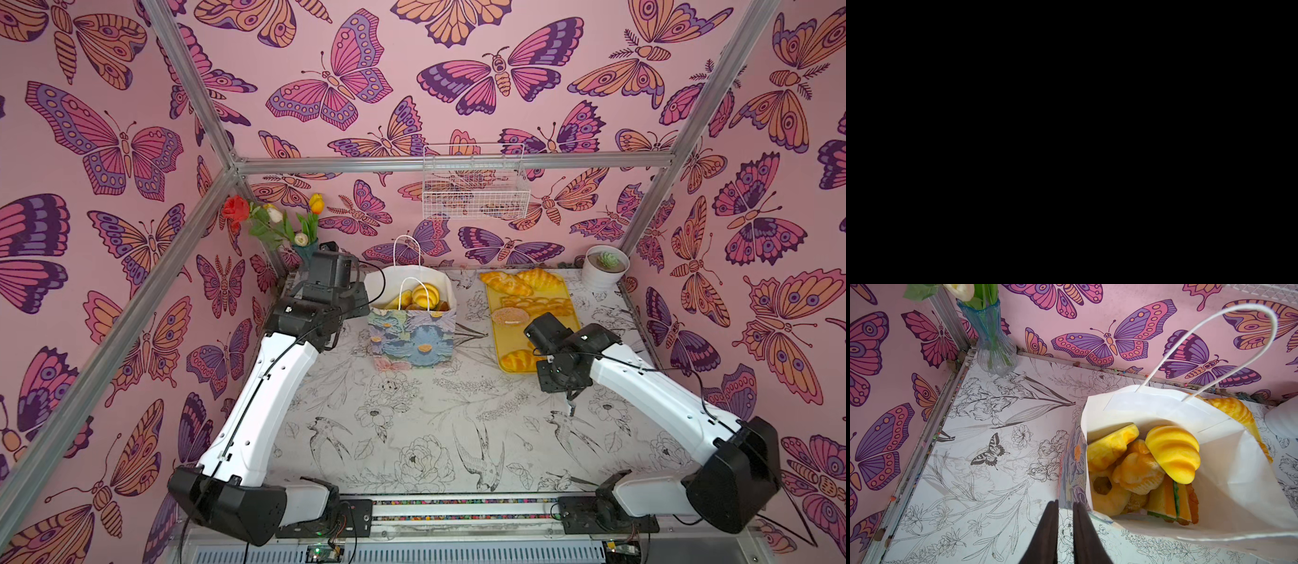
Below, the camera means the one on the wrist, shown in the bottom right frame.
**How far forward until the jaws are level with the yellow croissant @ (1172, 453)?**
97 millimetres

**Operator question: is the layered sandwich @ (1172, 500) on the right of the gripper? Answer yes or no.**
yes

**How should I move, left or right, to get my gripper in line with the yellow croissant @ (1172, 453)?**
right

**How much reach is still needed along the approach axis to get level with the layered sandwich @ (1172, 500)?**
91 millimetres

